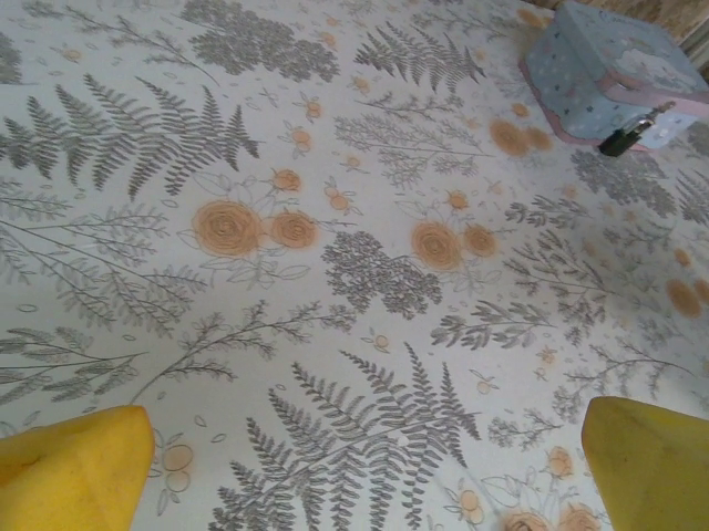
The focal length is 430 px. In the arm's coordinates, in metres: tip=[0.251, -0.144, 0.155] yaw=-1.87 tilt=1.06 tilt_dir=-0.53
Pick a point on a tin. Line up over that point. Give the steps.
Tin: at (604, 66)
Where the gripper would land: (256, 484)
Gap right in the picture ≈ 0.265 m
Gap up in the picture ≈ 0.346 m
Picture right, in the arm's axes = (cos(yaw), sin(yaw)) = (cos(-1.87), sin(-1.87)) = (-0.295, -0.956)
Picture up, in the arm's axes = (-sin(yaw), cos(yaw)) = (0.956, -0.295)
Move = gap right * picture right + gap up * picture up = 0.265 * (-0.295, -0.956) + 0.346 * (0.956, -0.295) = (0.253, -0.355) m
Goal = tip + move = (0.251, -0.144) + (0.253, -0.355) = (0.504, -0.499) m
Distance to move = sqrt(0.253^2 + (-0.355)^2) = 0.436 m
Lined up to begin with (within 0.02 m)? 0.436 >= 0.02, so no
